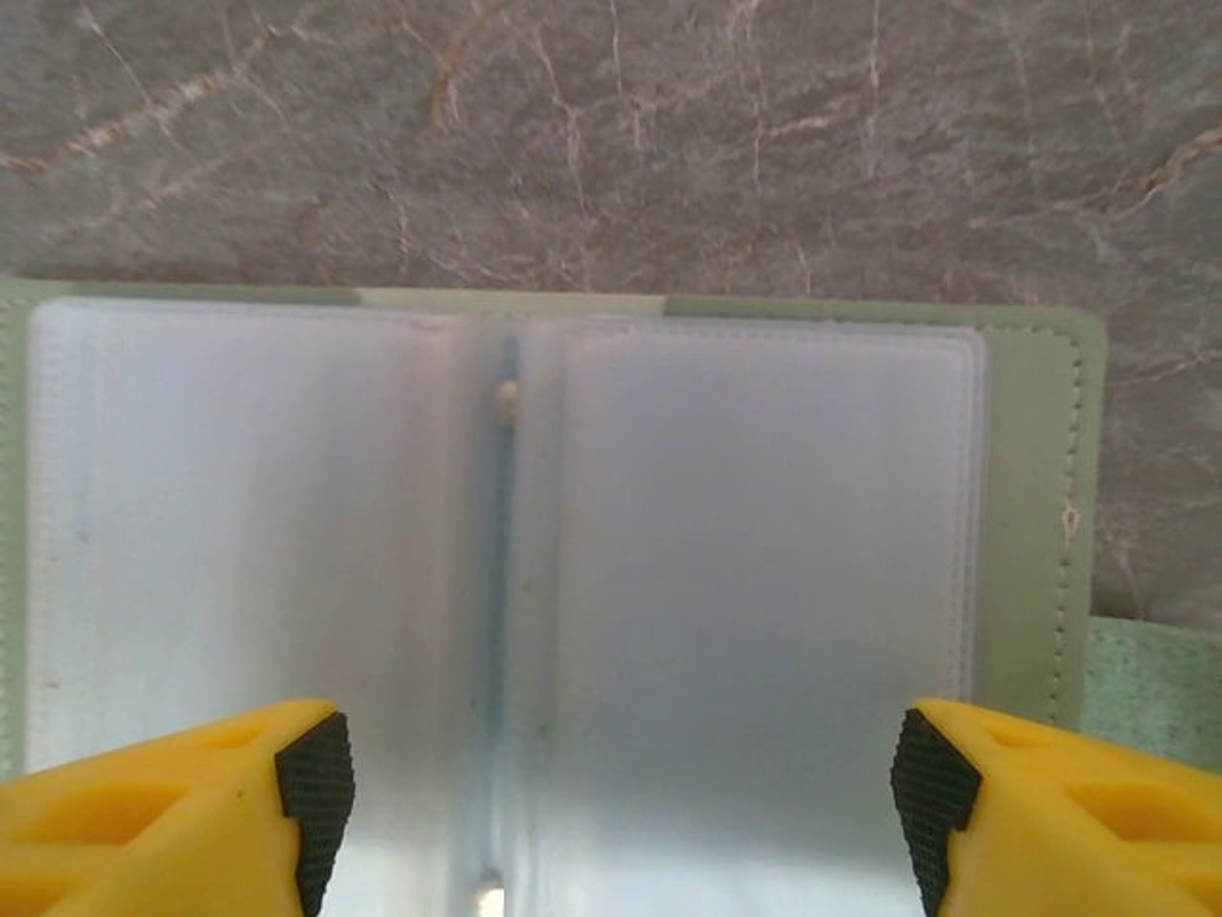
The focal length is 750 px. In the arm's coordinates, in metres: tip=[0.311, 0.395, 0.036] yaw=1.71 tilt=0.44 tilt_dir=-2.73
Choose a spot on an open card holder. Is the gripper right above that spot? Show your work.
Open card holder: at (554, 574)
Spot straight below the gripper: (628, 708)
Offset right in the image ~ -0.012 m
Offset up in the image ~ 0.018 m
Image right, in the arm's axes = (cos(yaw), sin(yaw)) = (cos(1.71), sin(1.71)) = (-0.139, 0.990)
Image up, in the arm's axes = (-sin(yaw), cos(yaw)) = (-0.990, -0.139)
Move = offset right * image right + offset up * image up = -0.012 * (-0.139, 0.990) + 0.018 * (-0.990, -0.139) = (-0.016, -0.014) m
Goal = tip + move = (0.311, 0.395) + (-0.016, -0.014) = (0.295, 0.381) m
Length of the move = sqrt((-0.016)**2 + (-0.014)**2) = 0.021 m
Lined up (within 0.02 m)? 0.021 >= 0.02, so no
